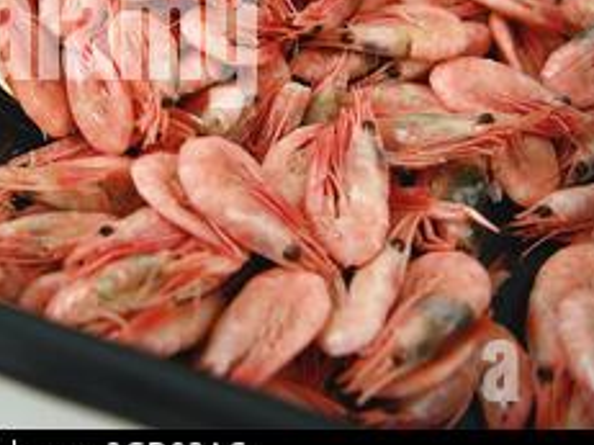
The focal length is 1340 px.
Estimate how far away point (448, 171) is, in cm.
56.5
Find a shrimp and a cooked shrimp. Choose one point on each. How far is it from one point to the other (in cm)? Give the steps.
Shrimp: at (137, 286), depth ~ 49.9 cm
Cooked shrimp: at (351, 189), depth ~ 53.2 cm
Gap across the image ~ 9.2 cm
Depth gap = 53.2 - 49.9 = 3.3 cm
Distance = sqrt(gap across the image**2 + depth gap**2) = sqrt(9.2**2 + 3.3**2) = 9.8 cm
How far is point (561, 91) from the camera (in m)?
0.587
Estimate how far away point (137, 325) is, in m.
0.488
